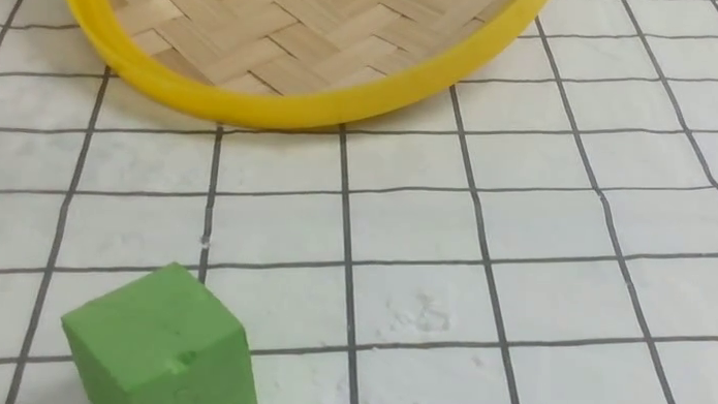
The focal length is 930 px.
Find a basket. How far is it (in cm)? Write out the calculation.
Position in the image: (281, 25)
Edge pixels: (81, 24), (528, 24)
Span in the image = 528 - 81 = 447 px
True span ~ 18.0 cm
Distance from the camera = focal length * true span / span in the image = 930 * 18.0 / 447 = 37.4 cm
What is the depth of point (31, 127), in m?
0.356
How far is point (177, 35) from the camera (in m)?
0.383
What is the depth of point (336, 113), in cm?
35.7
